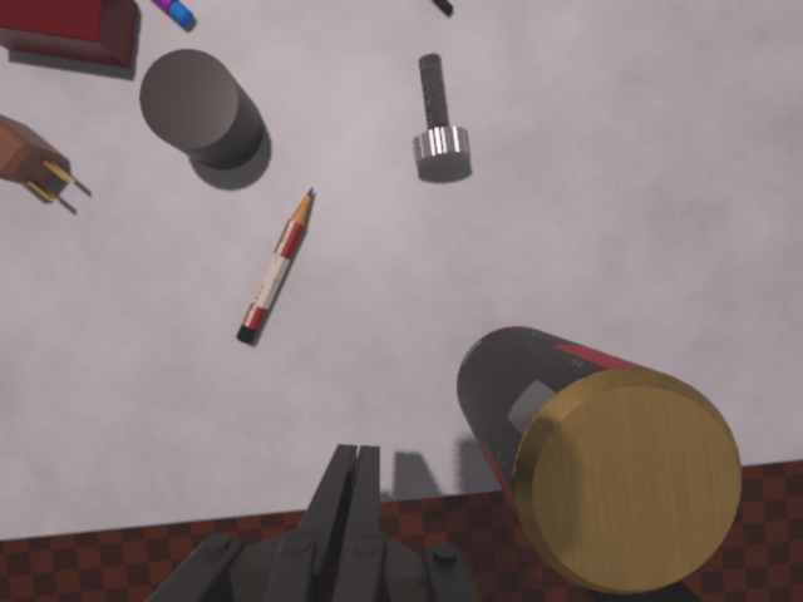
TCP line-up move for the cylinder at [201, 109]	Left 7.6 centimetres, then up 14.1 centimetres
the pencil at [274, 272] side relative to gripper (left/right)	Left
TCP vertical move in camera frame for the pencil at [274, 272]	Up
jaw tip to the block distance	24.2 centimetres
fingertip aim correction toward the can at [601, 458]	Right 6.9 centimetres, then up 1.5 centimetres
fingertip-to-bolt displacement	Right 3.4 centimetres, then up 13.1 centimetres, then forward 7.5 centimetres
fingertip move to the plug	Left 16.5 centimetres, then up 12.3 centimetres, then forward 7.8 centimetres
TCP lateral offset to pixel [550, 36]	Right 9.5 centimetres
